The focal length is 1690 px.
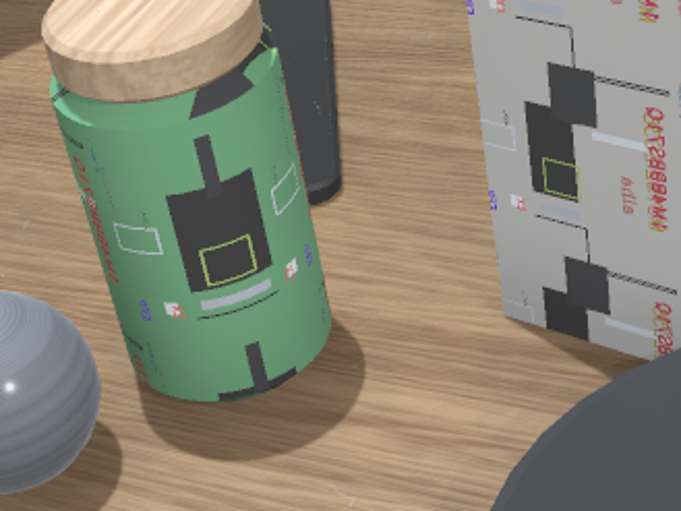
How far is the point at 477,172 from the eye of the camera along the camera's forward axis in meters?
0.57

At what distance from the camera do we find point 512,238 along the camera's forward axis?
0.48 meters

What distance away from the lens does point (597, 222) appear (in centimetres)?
46.1

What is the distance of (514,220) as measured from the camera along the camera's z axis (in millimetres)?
480
